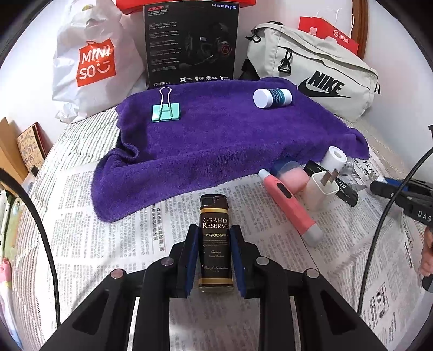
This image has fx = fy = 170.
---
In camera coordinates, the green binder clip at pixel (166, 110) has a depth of 22 centimeters.
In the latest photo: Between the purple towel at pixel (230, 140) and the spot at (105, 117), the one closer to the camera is the purple towel at pixel (230, 140).
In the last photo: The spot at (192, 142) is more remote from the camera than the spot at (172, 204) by 5 centimeters.
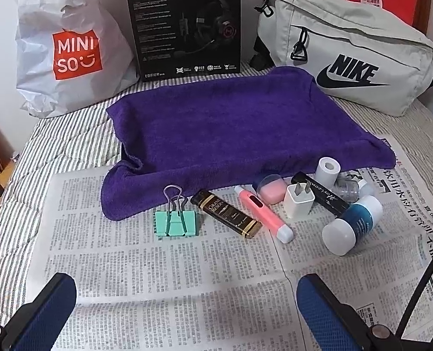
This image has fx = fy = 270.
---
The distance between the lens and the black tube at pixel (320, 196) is 29 centimeters.
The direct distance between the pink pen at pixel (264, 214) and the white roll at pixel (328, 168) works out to 11 centimeters.
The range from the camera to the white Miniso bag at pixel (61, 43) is 35 centimeters.
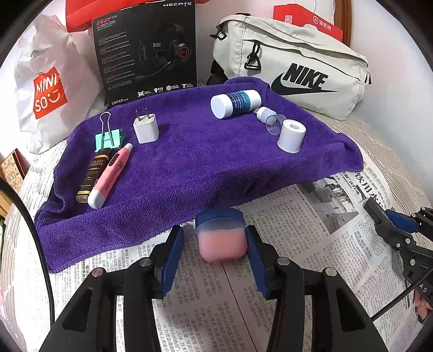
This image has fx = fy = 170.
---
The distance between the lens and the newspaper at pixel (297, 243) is 12 centimeters.
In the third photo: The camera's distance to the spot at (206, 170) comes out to 16 centimeters.
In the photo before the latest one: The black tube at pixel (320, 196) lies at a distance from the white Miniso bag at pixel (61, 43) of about 46 centimeters.
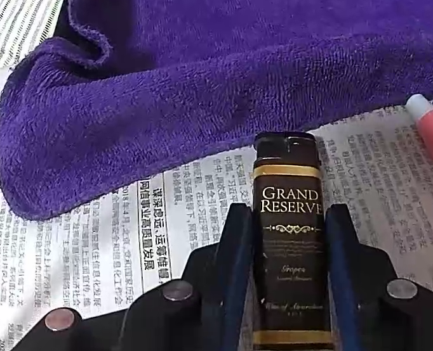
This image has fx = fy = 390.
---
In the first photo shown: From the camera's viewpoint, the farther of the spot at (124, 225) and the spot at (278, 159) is the spot at (278, 159).
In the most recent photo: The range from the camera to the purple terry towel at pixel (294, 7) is 18 centimeters.
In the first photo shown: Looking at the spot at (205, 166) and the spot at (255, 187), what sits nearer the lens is the spot at (205, 166).
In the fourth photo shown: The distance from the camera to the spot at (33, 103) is 12 centimeters.
